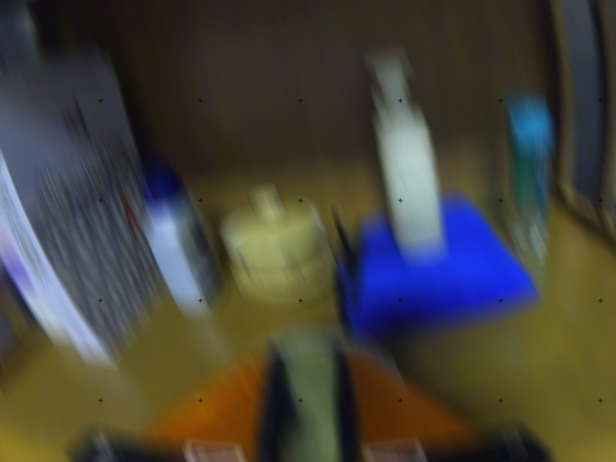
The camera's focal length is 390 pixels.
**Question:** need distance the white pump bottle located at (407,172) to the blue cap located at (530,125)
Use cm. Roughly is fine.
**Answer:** 11

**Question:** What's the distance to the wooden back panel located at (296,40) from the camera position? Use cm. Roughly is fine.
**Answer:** 33

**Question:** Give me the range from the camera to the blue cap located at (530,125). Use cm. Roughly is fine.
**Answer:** 26

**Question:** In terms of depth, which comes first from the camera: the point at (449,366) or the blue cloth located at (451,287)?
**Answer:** point at (449,366)

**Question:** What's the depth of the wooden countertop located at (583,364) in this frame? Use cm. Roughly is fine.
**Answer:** 19

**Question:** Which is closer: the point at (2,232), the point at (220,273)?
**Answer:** point at (2,232)

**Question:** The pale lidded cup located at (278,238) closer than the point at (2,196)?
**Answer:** nope

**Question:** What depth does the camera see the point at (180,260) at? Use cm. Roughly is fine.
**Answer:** 29

